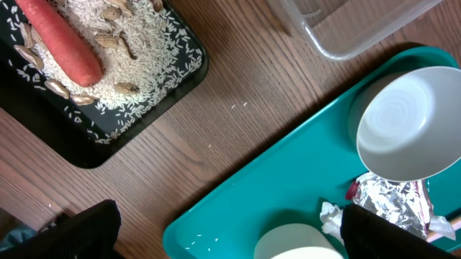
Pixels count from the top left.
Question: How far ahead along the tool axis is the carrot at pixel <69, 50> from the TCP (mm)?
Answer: 149 millimetres.

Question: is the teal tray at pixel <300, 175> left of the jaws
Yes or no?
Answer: No.

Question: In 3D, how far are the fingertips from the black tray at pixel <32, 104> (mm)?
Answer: 260 millimetres.

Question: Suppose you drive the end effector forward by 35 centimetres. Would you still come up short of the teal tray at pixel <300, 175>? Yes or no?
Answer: No.

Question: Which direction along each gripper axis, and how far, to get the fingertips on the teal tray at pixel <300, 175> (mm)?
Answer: 87 millimetres right; 110 millimetres down; 169 millimetres forward.

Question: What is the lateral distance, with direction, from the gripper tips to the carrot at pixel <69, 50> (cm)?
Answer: 14.6 centimetres left.

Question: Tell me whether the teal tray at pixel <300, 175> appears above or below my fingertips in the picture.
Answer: Above.

